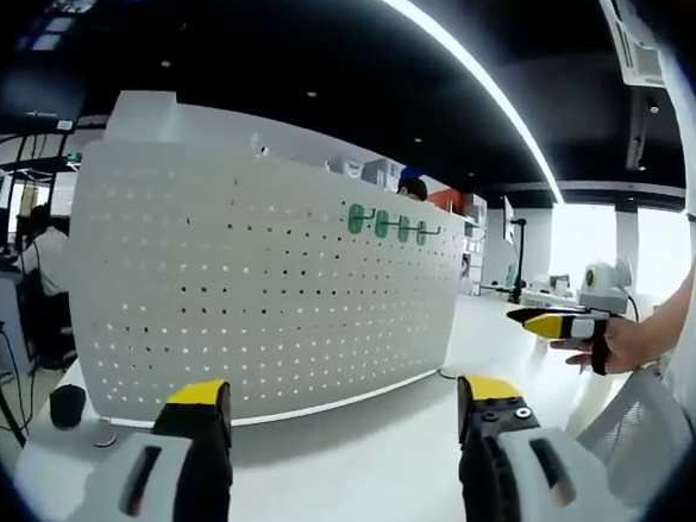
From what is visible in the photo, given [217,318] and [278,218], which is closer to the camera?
[217,318]

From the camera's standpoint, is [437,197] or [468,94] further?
[437,197]

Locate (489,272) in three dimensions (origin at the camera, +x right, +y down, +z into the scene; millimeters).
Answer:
(2957, 236, 4665)

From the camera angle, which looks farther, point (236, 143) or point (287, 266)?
point (236, 143)

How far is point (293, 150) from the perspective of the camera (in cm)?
274.2

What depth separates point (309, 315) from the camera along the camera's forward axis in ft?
1.125

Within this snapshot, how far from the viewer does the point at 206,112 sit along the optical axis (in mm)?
2119

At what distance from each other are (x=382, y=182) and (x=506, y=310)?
2.089 metres

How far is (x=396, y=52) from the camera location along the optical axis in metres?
1.681

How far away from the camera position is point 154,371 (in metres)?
0.222

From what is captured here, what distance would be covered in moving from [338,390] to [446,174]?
436.7 centimetres

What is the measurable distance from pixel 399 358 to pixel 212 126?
112.98 inches

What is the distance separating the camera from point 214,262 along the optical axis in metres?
0.265

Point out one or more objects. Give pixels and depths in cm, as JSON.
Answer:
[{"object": "white pegboard", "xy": [255, 297], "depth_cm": 29.7}]

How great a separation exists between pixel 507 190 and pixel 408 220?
511.4 centimetres

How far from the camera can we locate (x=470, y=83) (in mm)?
1909

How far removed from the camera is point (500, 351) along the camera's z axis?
67.9 centimetres

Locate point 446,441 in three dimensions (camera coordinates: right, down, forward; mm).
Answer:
(152, 273, 288)
